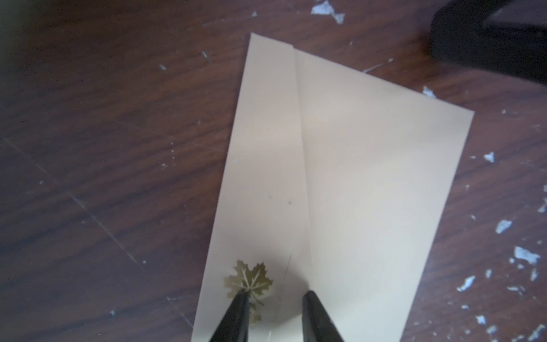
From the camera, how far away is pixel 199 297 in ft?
0.308

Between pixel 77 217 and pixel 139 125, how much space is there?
0.049 metres

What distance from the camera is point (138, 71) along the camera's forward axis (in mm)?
81

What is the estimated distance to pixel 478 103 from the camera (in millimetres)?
91

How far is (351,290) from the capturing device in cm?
9.9

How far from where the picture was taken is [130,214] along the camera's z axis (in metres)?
0.088

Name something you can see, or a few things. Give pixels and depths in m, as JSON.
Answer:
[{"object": "small gold maple-leaf emblem", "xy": [248, 281], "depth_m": 0.092}, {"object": "envelope", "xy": [370, 177], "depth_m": 0.092}]

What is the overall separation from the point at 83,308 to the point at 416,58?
0.192 meters

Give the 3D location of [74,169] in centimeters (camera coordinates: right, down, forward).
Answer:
(-8.7, -0.3, 8.4)

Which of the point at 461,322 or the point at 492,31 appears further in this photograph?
the point at 461,322

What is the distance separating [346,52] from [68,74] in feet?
0.387

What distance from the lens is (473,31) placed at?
7.4 centimetres

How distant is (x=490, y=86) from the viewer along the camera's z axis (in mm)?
91

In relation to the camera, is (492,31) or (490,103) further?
(490,103)

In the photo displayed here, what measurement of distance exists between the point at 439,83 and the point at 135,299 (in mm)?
173

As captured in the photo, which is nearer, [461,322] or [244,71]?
[244,71]

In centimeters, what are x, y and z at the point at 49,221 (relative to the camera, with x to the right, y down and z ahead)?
(-10.0, 1.9, 8.6)

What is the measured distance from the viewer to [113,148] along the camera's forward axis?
0.084 metres
